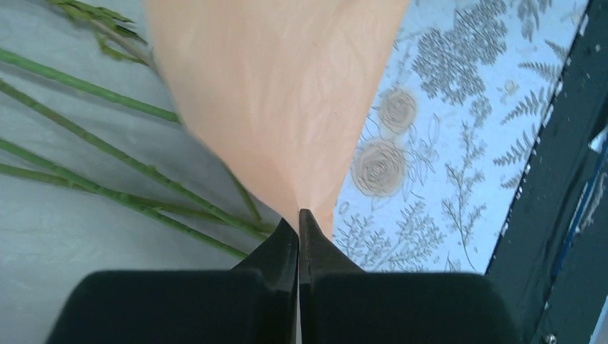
Going straight from the surface at <525, 317> to the surface at <92, 163> covers 33.4 cm.
Comparing the surface at <525, 317> and the surface at <160, 265>, the more distant object is the surface at <525, 317>.
In this image, the depth of the surface at <535, 57> is roughly 22.4 cm.
The depth of the surface at <500, 111> is 22.4 cm.
The surface at <160, 265> lies at a distance from the surface at <535, 57> of about 29.7 cm.
The camera is separated from the surface at <21, 221> by 17.2 cm.
The camera depth at the surface at <225, 48> is 17.7 cm.
The estimated depth of the surface at <92, 163> from the camera is 17.6 cm.
